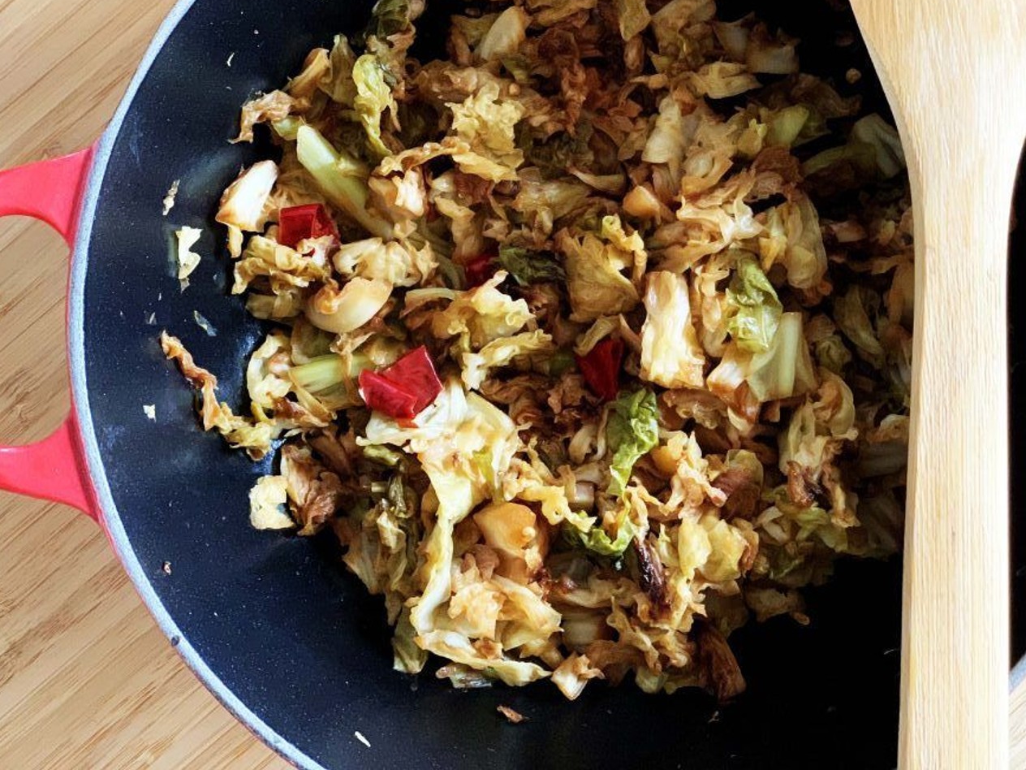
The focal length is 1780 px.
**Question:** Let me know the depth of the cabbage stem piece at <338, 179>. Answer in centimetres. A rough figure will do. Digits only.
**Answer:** 49

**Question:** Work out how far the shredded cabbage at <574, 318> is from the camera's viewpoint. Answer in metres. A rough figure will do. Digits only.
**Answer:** 0.50

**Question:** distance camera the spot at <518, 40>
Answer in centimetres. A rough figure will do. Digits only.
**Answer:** 50

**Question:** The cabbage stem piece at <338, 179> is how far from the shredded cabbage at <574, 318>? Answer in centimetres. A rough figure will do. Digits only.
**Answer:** 8

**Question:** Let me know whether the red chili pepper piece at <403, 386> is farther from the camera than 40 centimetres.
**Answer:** yep

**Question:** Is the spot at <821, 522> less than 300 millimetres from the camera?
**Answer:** nope

